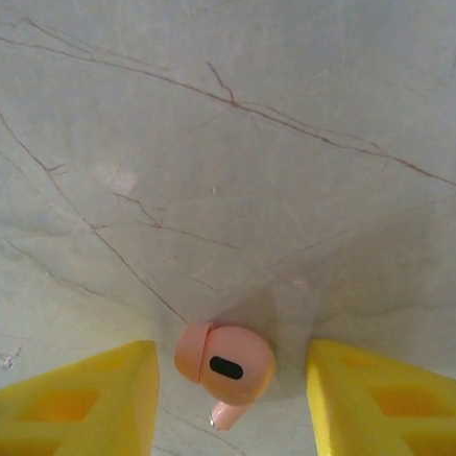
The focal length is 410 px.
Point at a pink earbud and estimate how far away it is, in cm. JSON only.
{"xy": [228, 359], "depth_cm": 8.6}
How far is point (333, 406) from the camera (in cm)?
7.2
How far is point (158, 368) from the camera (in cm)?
9.4
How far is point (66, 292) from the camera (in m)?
0.094
